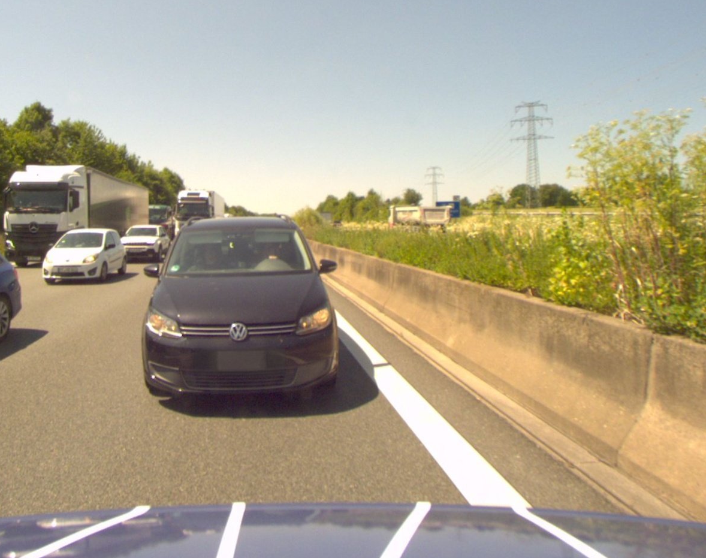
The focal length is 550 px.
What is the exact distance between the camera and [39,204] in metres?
19.8

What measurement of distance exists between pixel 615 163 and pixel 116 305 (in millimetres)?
9468

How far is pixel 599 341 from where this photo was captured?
14.6 feet

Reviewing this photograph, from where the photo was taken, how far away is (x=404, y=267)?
9.66 meters

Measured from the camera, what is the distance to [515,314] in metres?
5.49

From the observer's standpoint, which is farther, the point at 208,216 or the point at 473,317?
the point at 208,216

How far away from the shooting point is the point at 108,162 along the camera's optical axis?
223ft

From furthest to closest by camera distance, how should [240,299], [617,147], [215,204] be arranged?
[215,204]
[240,299]
[617,147]

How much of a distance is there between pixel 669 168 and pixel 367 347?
409cm

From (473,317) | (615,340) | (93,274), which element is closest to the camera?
(615,340)

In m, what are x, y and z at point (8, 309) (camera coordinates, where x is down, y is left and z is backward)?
(0.45, 4.75, -6.75)

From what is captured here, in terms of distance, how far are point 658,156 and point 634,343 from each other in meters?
1.30

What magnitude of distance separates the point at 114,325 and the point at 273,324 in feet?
17.2

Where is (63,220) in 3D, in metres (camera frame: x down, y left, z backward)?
(-2.07, 10.65, -18.20)

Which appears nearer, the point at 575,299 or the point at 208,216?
the point at 575,299

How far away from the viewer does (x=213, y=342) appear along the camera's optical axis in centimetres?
413

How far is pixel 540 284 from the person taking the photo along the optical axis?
595cm

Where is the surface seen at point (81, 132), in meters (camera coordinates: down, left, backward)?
(-19.57, 36.72, -66.48)

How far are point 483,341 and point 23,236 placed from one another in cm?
1805

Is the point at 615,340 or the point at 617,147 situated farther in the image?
the point at 615,340

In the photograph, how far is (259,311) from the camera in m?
4.77

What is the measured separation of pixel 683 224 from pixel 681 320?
64 centimetres

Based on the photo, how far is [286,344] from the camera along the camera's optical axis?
460 centimetres
